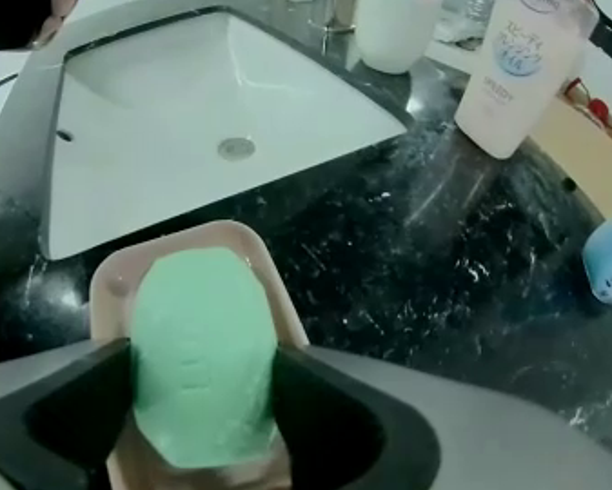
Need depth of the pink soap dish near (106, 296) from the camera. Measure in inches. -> 4.1
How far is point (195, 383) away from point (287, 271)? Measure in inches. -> 2.7
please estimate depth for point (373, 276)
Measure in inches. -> 5.7
